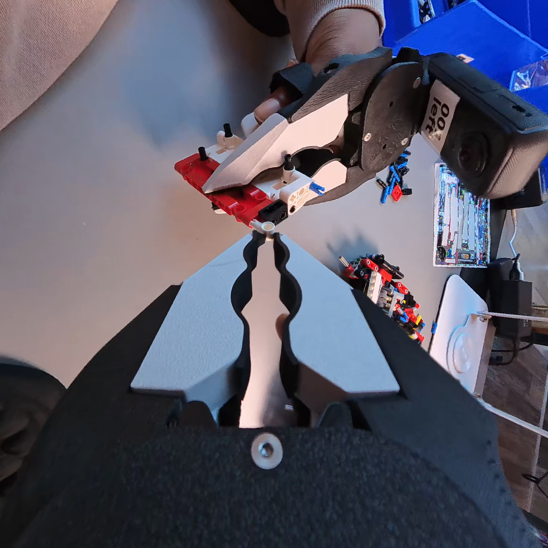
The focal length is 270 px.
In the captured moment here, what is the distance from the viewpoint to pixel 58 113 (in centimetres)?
17.3

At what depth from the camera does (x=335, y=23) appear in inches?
7.05

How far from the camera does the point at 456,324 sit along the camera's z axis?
463mm

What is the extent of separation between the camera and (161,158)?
0.686ft

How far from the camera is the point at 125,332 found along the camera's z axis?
0.078 meters

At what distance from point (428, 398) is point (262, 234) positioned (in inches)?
3.79

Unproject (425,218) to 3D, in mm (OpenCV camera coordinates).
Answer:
(229, -86, 414)

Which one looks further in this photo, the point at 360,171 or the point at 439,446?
the point at 360,171

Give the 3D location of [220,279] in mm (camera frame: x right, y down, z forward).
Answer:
(-20, 2, 98)

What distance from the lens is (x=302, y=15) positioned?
0.193m

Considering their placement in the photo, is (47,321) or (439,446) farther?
(47,321)

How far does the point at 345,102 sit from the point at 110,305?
20.8 centimetres

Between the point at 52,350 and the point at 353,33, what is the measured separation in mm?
293

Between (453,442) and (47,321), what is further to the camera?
(47,321)

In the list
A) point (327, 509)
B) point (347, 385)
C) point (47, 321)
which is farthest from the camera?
point (47, 321)

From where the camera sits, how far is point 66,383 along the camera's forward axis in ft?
0.603

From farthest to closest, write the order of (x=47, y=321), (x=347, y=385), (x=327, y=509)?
(x=47, y=321) → (x=347, y=385) → (x=327, y=509)

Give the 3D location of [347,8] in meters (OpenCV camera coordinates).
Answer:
(0.051, -0.185, 0.180)

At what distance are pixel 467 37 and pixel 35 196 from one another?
1.619 feet

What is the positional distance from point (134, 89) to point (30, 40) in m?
0.065

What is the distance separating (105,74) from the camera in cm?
18.6

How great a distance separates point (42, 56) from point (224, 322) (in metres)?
0.199

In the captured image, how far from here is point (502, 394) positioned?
235.3cm
